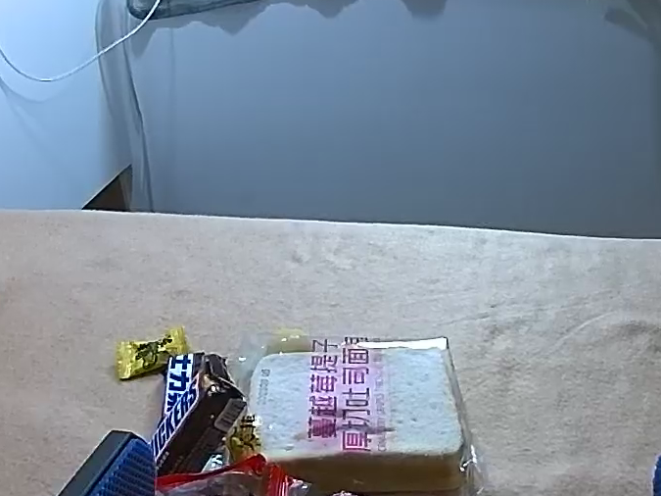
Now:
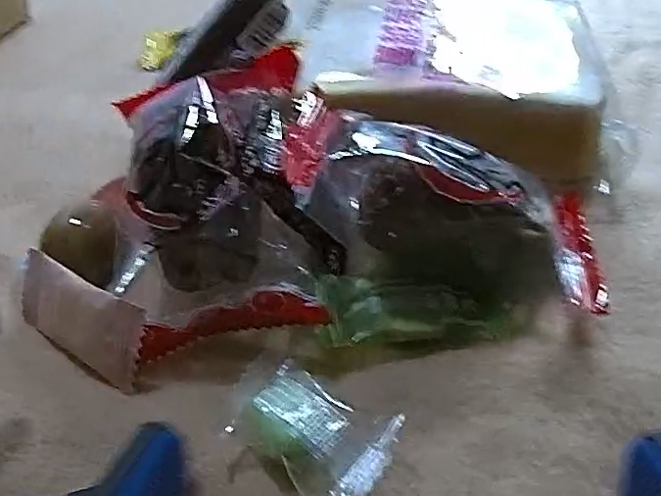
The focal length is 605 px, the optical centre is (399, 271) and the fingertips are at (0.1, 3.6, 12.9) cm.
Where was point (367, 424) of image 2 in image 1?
out of view
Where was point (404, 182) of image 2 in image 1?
out of view
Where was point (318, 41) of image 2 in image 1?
[269, 415]
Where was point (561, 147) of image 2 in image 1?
[436, 476]
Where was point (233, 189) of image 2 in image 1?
out of view
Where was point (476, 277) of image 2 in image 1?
out of view
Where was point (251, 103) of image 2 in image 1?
[238, 488]
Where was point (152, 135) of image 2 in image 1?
out of view
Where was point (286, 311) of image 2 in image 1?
out of view
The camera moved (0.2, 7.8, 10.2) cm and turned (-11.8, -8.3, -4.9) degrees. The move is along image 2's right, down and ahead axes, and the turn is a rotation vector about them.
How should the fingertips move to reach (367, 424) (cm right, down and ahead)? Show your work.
In image 1: out of view, so can't triangulate
Depth ≈ 12.7 cm
Right of the camera = (x - centre x) × depth / focal length = (367 - 399) × 12.7 / 605 = -0.7 cm
Down from the camera = (y - centre y) × depth / focal length = (424 - 271) × 12.7 / 605 = 3.2 cm
From the fingertips = (right, down, depth) - fingertips = (-0.7, 3.2, 12.7) - (0.1, 3.6, 12.9) = (-0.8, -0.4, -0.2) cm
Would closing now pinch that exact spot? yes
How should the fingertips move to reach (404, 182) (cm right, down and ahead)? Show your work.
In image 1: out of view, so can't triangulate
Depth ≈ 13.3 cm
Right of the camera = (x - centre x) × depth / focal length = (404 - 399) × 13.3 / 605 = 0.1 cm
Down from the camera = (y - centre y) × depth / focal length = (182 - 271) × 13.3 / 605 = -2.0 cm
From the fingertips = (right, down, depth) - fingertips = (0.1, -2.0, 13.3) - (0.1, 3.6, 12.9) = (0.0, -5.6, 0.4) cm
Would closing now pinch that exact spot? no
